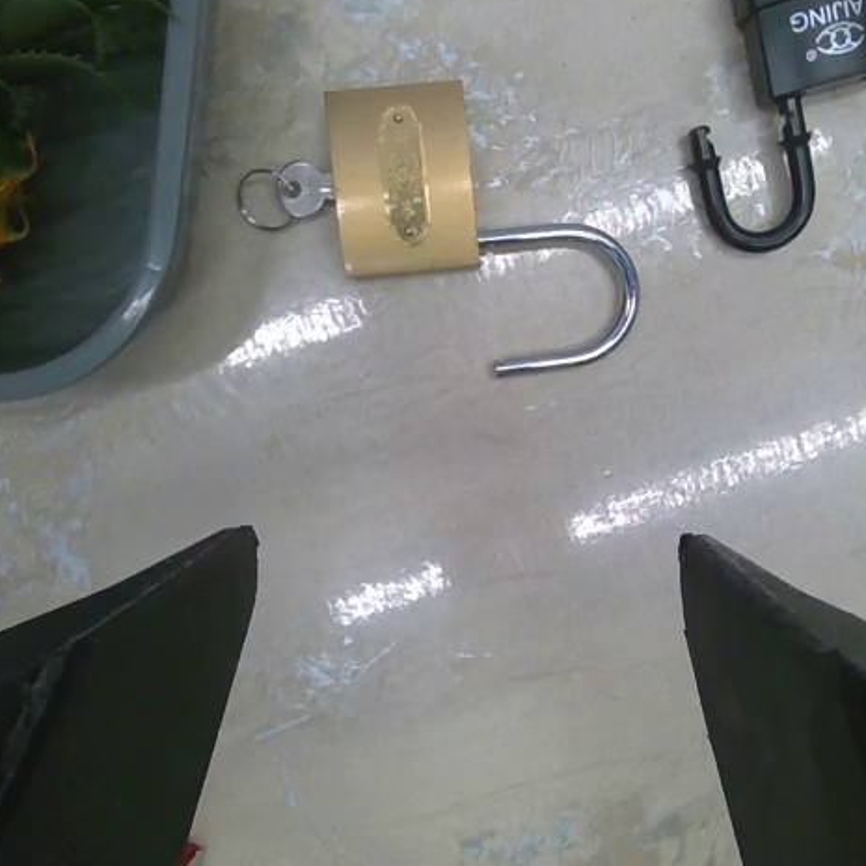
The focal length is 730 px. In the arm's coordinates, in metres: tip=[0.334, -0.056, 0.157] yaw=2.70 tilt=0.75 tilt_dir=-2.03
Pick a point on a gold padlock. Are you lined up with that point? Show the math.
Gold padlock: pixel (399, 179)
Spot straight below the gripper: (472, 454)
Error right in the picture ≈ -0.026 m
Error up in the picture ≈ 0.103 m
Picture right, in the arm's axes = (cos(yaw), sin(yaw)) = (cos(2.70), sin(2.70)) = (-0.904, 0.427)
Picture up, in the arm's axes = (-sin(yaw), cos(yaw)) = (-0.427, -0.904)
Move = error right × picture right + error up × picture up = -0.026 × (-0.904, 0.427) + 0.103 × (-0.427, -0.904) = (-0.020, -0.104) m
Goal = tip + move = (0.334, -0.056) + (-0.020, -0.104) = (0.314, -0.160) m
Length of the move = √((-0.020)² + (-0.104)²) = 0.106 m
Lined up (within 0.02 m)? 0.106 ≥ 0.02, so no
